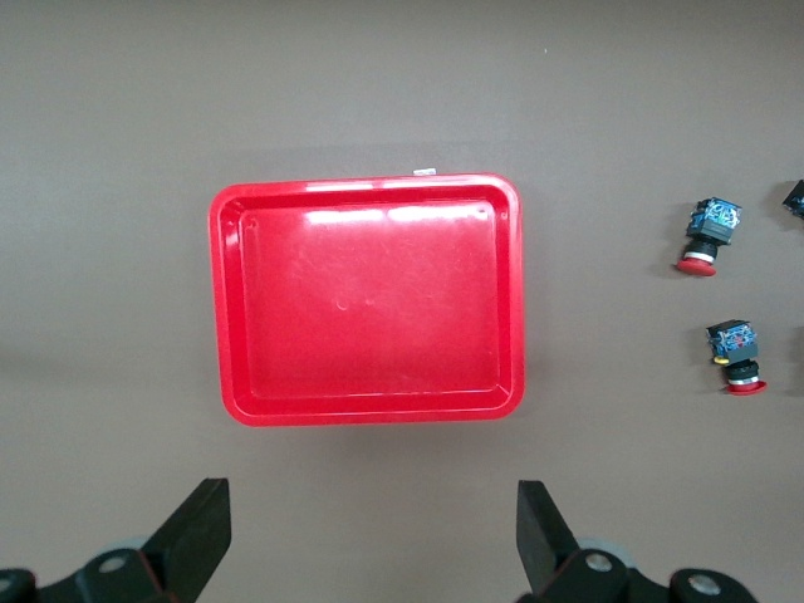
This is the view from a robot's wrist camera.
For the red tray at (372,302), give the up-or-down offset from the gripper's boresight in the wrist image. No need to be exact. Up: 0.03 m
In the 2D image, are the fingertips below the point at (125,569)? No
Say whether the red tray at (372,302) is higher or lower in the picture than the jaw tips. Higher
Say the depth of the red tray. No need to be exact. 0.56 m
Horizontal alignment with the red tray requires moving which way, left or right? Left
